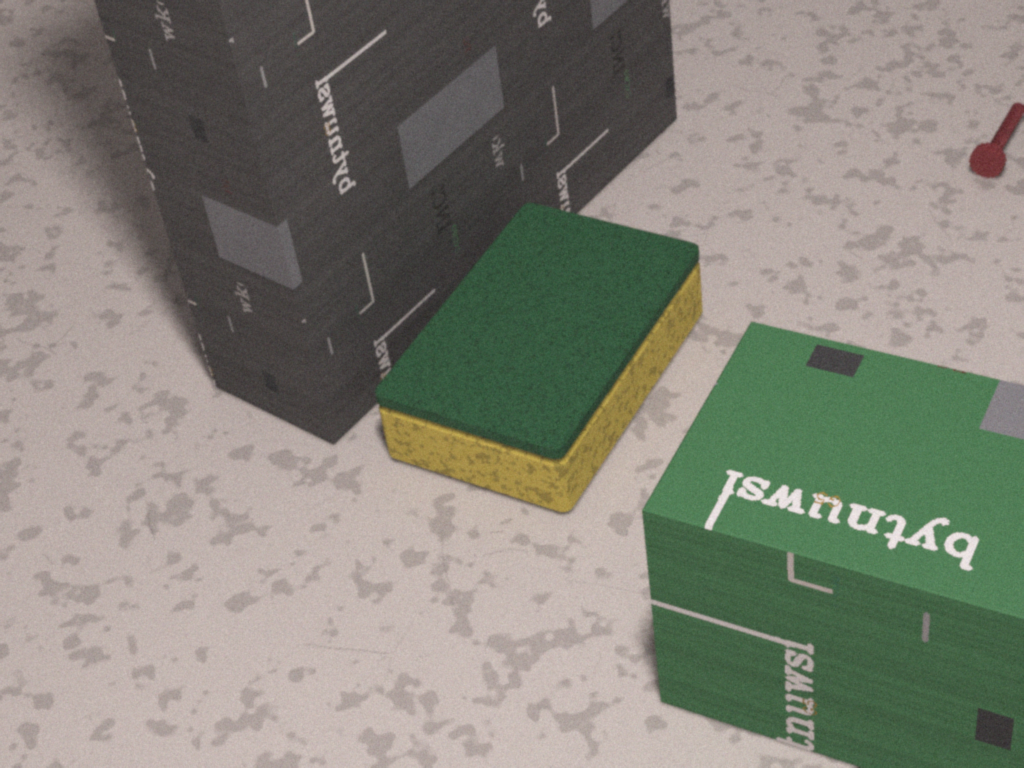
Any idea how far the bolt at pixel (993, 152) is from the sponge at pixel (542, 355), in inches?
=> 7.3 inches.
Any idea how far the spot at pixel (982, 92) is from the spot at pixel (761, 548), in inches?
=> 12.0 inches.
Any idea how far the spot at pixel (335, 114) is from the spot at pixel (483, 219), in inches?
=> 3.6 inches.
Any idea how far the spot at pixel (458, 235) is from the spot at pixel (687, 375), in inches?
=> 3.4 inches.
In this photo, does the spot at pixel (982, 92) lie less than 10 inches from the point the shot was taken from? Return a boolean.
=> False
Estimate the camera's range to the sponge at pixel (542, 355). (Unit: inches)
=> 21.8 inches.
